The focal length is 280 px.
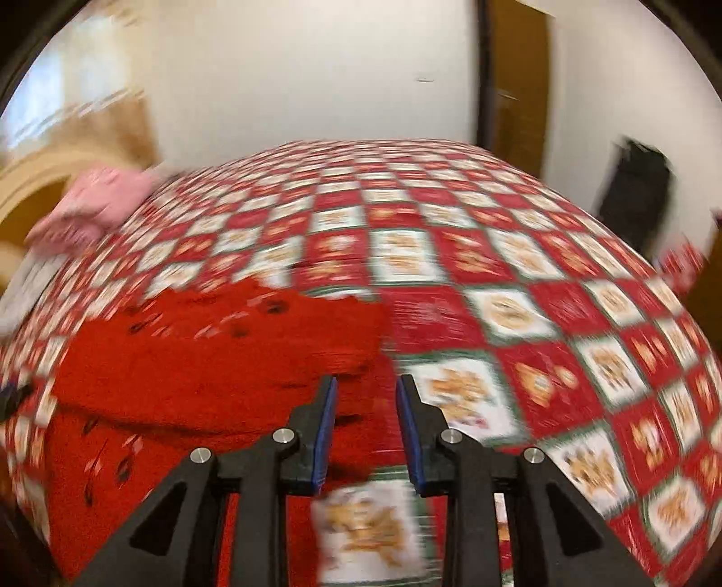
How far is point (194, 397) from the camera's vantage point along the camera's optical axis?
19.7 cm

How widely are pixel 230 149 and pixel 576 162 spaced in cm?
281.2

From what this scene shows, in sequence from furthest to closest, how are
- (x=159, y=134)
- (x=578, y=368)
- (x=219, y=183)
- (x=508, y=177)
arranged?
(x=159, y=134) > (x=219, y=183) > (x=508, y=177) > (x=578, y=368)

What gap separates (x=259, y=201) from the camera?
1.951ft

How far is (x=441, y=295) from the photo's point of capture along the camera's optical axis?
30.2 centimetres

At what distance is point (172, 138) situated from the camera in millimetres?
1323

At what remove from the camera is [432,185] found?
0.58 m

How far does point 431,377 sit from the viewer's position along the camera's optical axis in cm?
22.6

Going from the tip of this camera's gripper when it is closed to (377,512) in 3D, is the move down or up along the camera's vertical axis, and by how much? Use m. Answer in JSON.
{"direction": "down", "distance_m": 0.098}

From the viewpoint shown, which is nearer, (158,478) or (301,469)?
(301,469)

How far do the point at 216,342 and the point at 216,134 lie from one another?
1953 millimetres

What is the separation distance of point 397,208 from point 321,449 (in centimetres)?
46.0

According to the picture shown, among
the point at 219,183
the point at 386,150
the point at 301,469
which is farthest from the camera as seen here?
the point at 386,150

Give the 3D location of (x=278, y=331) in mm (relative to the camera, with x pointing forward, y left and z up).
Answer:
(267, 85, -20)

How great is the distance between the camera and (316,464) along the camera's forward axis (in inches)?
2.76

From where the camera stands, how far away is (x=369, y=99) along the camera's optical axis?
1631 mm

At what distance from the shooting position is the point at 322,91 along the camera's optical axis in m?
1.52

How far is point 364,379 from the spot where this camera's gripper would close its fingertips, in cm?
7.9

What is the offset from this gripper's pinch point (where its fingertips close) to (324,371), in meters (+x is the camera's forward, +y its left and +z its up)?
(0.082, 0.031, -0.011)

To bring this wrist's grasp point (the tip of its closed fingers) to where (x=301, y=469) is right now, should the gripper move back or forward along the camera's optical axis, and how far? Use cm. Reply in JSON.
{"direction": "back", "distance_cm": 6.2}

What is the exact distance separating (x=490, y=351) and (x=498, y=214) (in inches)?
13.61

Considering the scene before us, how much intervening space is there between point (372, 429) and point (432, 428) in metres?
0.12

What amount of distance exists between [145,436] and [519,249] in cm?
52.7

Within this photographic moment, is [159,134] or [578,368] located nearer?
[578,368]

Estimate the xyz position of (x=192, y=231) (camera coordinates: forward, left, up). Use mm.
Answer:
(499, 369, 170)

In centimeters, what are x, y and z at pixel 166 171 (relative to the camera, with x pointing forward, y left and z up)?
(107.9, 106.9, 75.6)

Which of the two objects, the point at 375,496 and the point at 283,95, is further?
the point at 283,95
